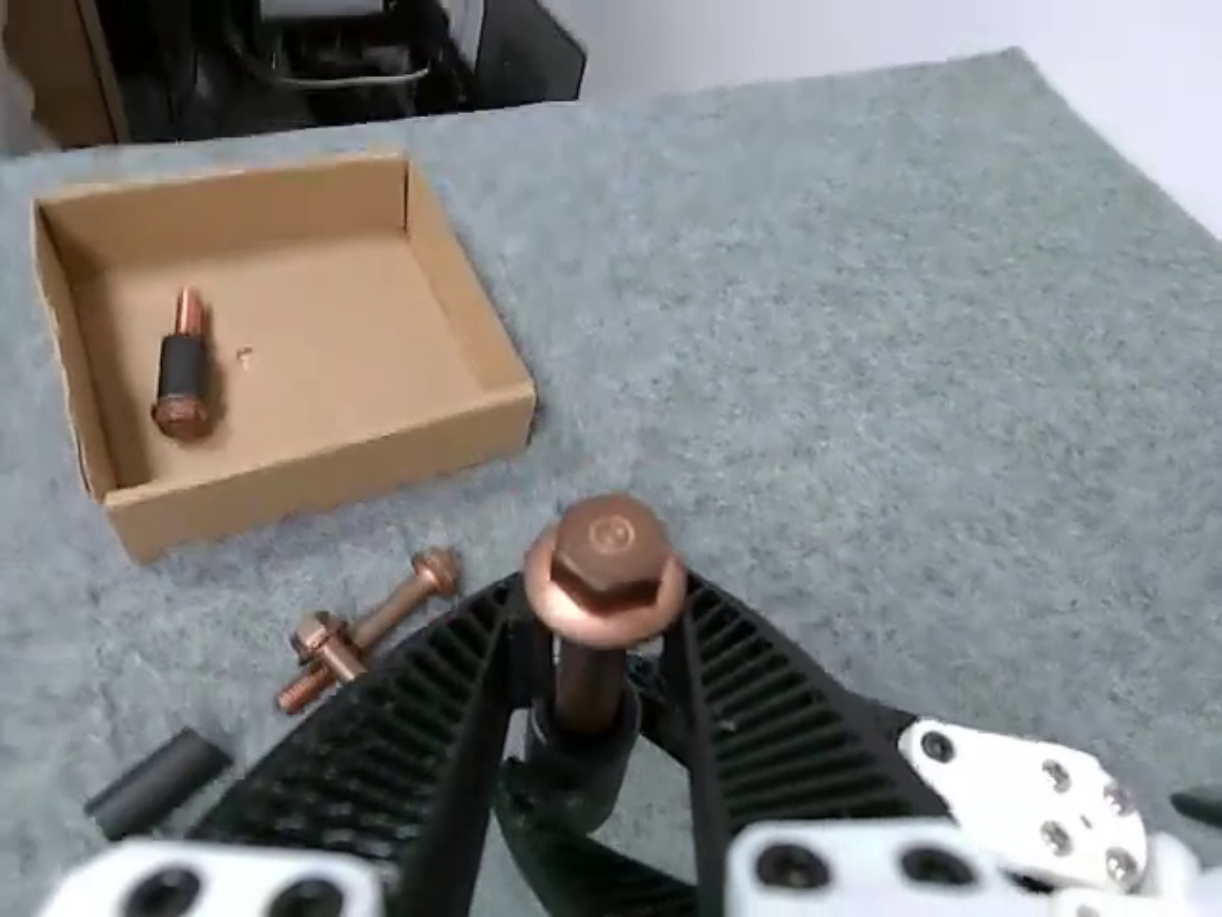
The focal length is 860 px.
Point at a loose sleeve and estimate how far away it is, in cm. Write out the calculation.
Position in the image: (153, 784)
Edge pixels: (139, 762), (175, 807)
Span in the image = √((175 − 139)² + (807 − 762)²) = 58 px
Real span ≈ 1.8 cm
Depth = focal length × real span ÷ span in the image = 860 × 1.8 ÷ 58 = 26.7 cm
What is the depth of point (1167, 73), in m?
0.573
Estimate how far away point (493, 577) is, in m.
0.346
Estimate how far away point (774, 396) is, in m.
0.427
